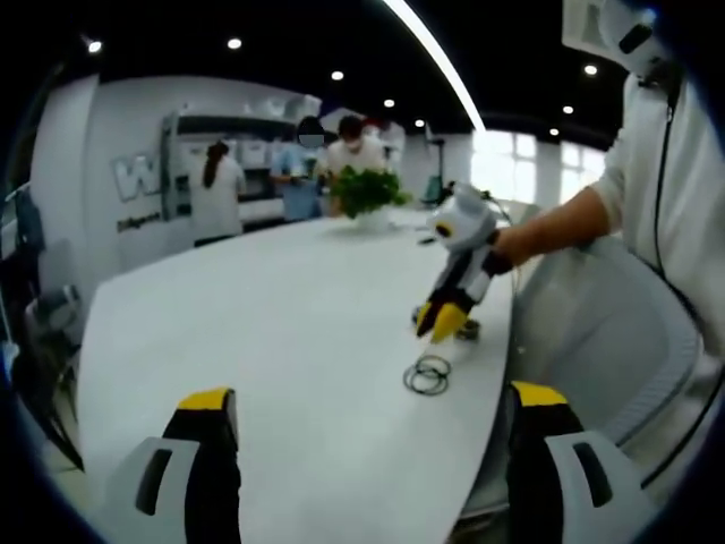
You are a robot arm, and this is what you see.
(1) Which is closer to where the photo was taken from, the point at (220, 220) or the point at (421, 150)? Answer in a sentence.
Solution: Between the point at (220, 220) and the point at (421, 150), the one more in the foreground is the point at (220, 220).
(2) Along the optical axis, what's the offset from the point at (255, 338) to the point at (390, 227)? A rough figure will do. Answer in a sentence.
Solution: Subtracting the depth of the point at (255, 338) from that of the point at (390, 227) gives 3 feet.
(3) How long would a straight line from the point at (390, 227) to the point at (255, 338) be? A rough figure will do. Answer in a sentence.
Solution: The vector from the point at (390, 227) to the point at (255, 338) has a length of 3 feet.
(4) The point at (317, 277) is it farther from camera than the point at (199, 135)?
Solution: No.
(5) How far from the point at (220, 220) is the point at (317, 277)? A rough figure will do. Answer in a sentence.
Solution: Going straight from the point at (317, 277) to the point at (220, 220) covers 5 feet.
